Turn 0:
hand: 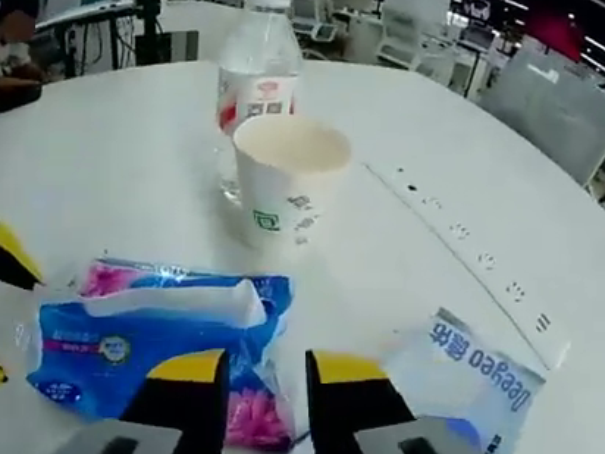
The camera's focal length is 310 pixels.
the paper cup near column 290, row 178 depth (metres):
0.17
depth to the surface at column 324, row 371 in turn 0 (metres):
0.09
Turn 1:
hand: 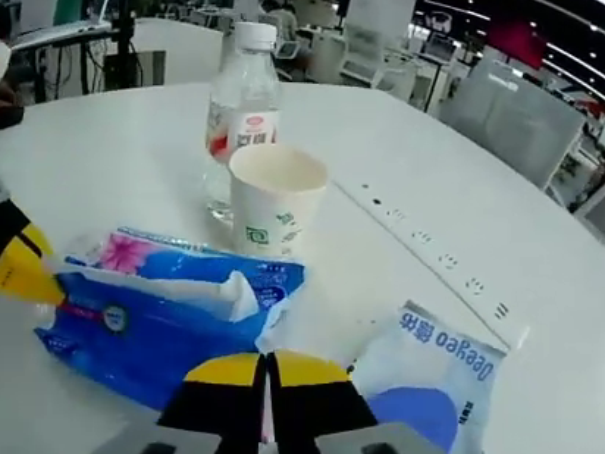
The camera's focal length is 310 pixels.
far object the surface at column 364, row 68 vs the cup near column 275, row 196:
surface at column 364, row 68
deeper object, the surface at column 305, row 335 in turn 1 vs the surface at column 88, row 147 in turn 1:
surface at column 88, row 147 in turn 1
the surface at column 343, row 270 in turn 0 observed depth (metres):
0.23
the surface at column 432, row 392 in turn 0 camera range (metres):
0.15
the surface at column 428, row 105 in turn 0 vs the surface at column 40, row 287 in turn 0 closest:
surface at column 40, row 287 in turn 0
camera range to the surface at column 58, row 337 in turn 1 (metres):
0.13
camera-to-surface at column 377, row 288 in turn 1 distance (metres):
0.27
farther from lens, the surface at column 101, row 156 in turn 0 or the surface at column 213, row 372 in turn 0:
surface at column 101, row 156 in turn 0
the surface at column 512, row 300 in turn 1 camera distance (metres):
0.30
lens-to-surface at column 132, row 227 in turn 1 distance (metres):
0.26
